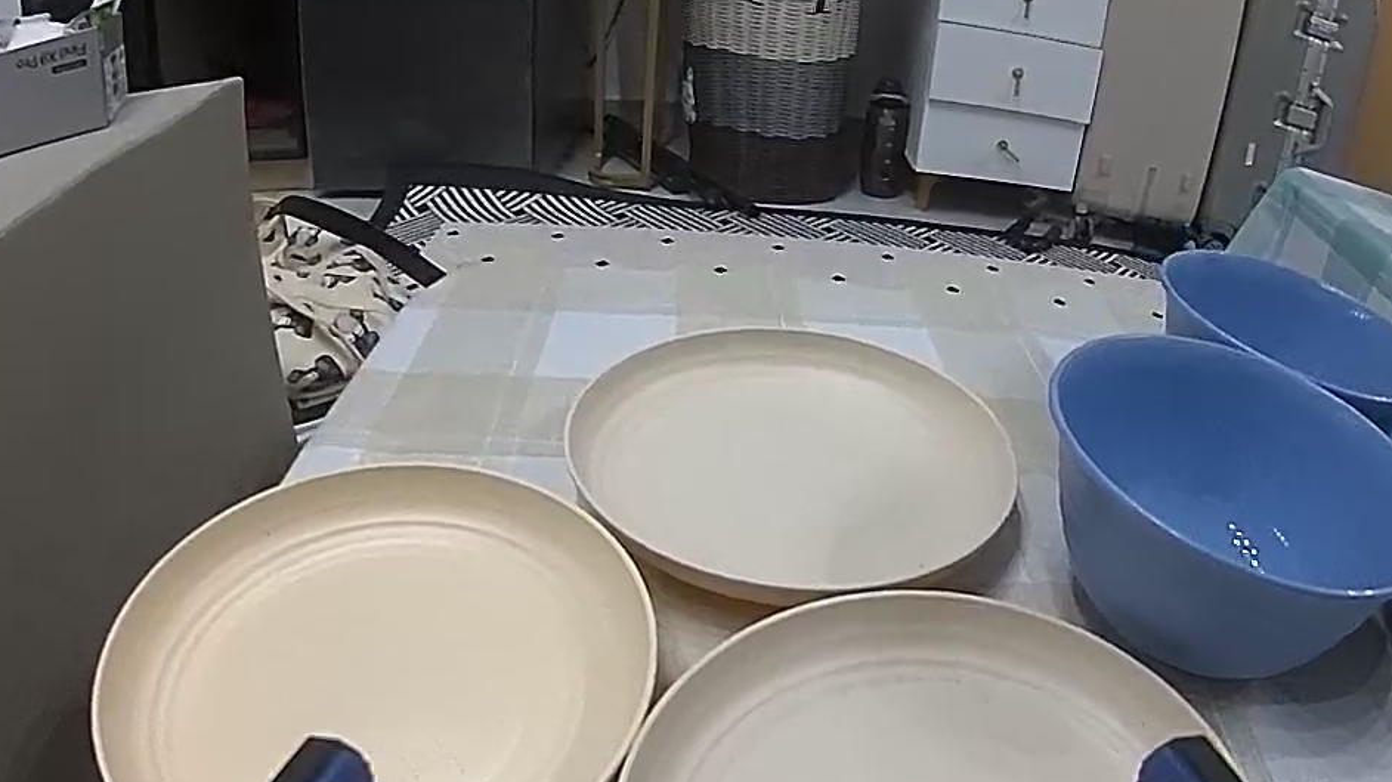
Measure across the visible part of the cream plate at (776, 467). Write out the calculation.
Actual size ≈ 19.8 cm
Edges: (571, 466), (1015, 466)
Size in the image = 1015 − 571 = 444 px
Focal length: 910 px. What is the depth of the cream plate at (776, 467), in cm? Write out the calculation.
Distance from the camera = focal length × actual size / size in the image = 910 × 19.8 / 444 = 40.6 cm
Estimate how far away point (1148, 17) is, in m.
1.525
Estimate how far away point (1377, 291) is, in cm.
58.6
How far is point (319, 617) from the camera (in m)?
0.317
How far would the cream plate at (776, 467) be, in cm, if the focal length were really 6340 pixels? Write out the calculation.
Distance from the camera = focal length × actual size / size in the image = 6340 × 19.8 / 444 = 282.7 cm
